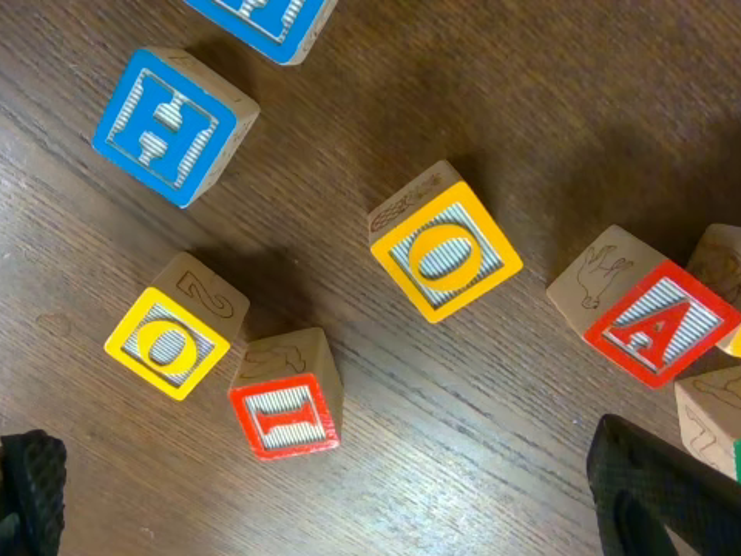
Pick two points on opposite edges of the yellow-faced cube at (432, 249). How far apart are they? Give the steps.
True size ≈ 2.9 cm
Edge pixels: (394, 277), (485, 211)
Apparent size = sqrt((485 - 394)^2 + (277 - 211)^2) = 112 px
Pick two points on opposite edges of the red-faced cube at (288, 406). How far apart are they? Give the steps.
True size ≈ 4.0 cm
Edge pixels: (273, 336), (299, 454)
Apparent size = sqrt((299 - 273)^2 + (454 - 336)^2) = 121 px
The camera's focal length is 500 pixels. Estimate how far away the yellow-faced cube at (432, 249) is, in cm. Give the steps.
Distance from the camera = focal length * true size / apparent size = 500 * 2.9 / 112 = 12.9 cm
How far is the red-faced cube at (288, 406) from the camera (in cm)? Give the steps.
Distance from the camera = focal length * true size / apparent size = 500 * 4.0 / 121 = 16.5 cm
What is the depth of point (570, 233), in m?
0.157
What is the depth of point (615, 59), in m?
0.137
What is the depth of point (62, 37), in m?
0.149
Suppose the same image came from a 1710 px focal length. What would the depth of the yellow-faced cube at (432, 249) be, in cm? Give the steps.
Distance from the camera = focal length * true size / apparent size = 1710 * 2.9 / 112 = 44.3 cm
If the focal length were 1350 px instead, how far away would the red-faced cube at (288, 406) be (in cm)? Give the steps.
Distance from the camera = focal length * true size / apparent size = 1350 * 4.0 / 121 = 44.6 cm
